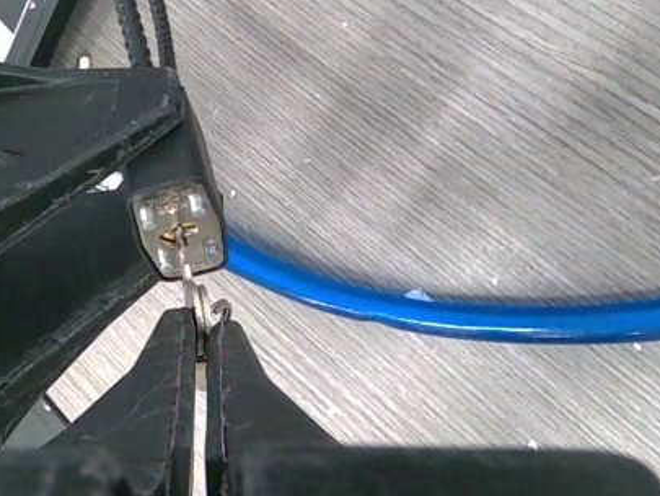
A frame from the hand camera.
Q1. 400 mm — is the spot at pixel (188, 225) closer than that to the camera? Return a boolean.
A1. True

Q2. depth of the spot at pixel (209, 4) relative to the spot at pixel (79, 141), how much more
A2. By about 129 mm.

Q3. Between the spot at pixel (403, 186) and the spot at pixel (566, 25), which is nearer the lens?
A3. Pretty sure it's the spot at pixel (566, 25).

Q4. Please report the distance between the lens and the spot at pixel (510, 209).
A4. I'd say 235 mm.

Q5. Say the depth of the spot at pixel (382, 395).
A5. Approximately 272 mm.

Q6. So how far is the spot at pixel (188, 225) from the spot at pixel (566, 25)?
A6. approx 133 mm

